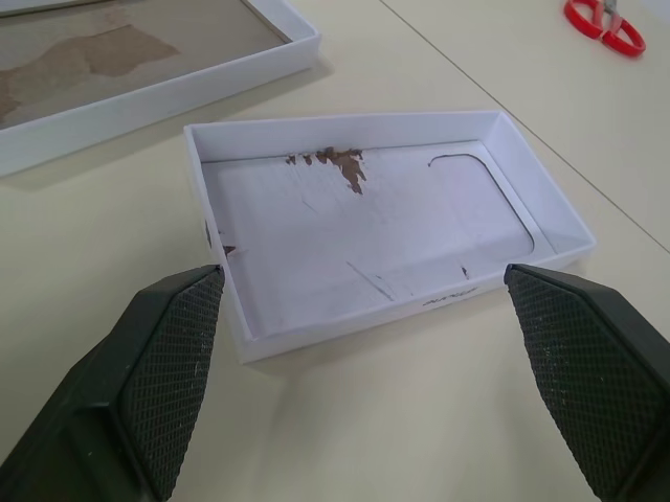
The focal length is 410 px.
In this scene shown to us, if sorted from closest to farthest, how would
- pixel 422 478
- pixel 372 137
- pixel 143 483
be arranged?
pixel 143 483 < pixel 422 478 < pixel 372 137

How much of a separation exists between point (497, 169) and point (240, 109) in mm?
168

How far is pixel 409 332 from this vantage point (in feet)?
0.62

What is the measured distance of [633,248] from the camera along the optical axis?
27.6 cm

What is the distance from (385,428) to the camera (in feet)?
0.53

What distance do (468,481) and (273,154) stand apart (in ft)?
0.56

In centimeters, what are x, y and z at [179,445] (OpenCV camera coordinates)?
(-2.6, 3.4, 7.2)

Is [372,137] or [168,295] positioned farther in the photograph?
[372,137]

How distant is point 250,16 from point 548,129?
0.779 ft

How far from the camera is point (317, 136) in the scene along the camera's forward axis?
21.9 cm

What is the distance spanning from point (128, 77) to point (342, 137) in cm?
12.0

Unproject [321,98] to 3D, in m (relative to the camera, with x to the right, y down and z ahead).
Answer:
(-0.005, -0.095, 0.259)

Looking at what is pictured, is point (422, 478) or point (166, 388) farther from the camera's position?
point (422, 478)

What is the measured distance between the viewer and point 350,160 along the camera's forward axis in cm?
23.6

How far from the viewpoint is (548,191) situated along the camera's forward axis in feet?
0.81

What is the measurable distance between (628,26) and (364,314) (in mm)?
525

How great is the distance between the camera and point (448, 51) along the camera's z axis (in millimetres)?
334

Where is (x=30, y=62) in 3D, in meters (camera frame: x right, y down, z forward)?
(-0.151, -0.096, 0.207)

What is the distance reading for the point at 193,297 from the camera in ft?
0.27

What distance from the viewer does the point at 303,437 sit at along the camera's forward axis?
15.1 cm

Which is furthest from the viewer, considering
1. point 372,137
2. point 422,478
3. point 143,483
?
point 372,137

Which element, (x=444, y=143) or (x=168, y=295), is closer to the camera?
(x=168, y=295)
